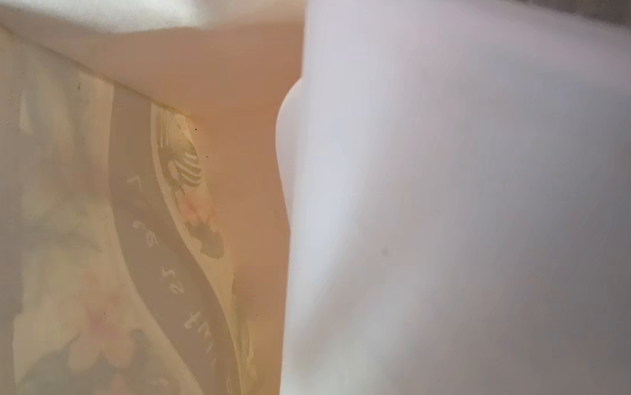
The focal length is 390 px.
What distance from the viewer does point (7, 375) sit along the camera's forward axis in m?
0.137

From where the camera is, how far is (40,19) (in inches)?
5.32

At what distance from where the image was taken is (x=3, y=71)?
13.8cm

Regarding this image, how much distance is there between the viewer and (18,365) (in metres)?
0.142

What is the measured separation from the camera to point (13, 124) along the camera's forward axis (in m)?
0.143

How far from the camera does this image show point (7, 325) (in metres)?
0.141
